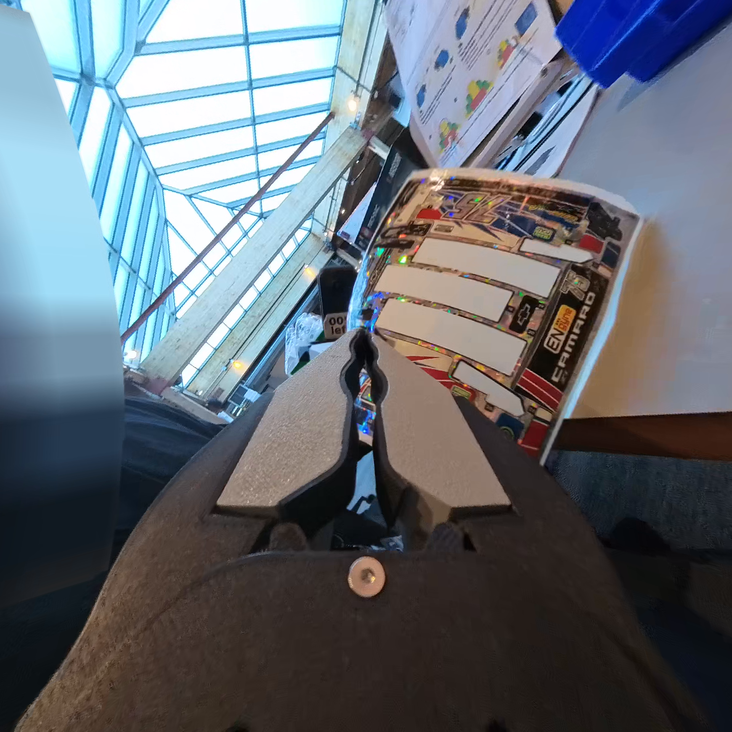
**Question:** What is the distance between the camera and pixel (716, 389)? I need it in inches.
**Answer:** 3.9 in

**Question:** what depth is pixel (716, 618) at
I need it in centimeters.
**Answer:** 14.9 cm

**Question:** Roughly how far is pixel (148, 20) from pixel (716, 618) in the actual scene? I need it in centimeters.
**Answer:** 773.5 cm

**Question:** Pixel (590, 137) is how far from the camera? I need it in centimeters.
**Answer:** 34.9 cm

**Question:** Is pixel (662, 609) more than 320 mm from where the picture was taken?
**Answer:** no

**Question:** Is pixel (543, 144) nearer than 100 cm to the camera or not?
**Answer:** yes

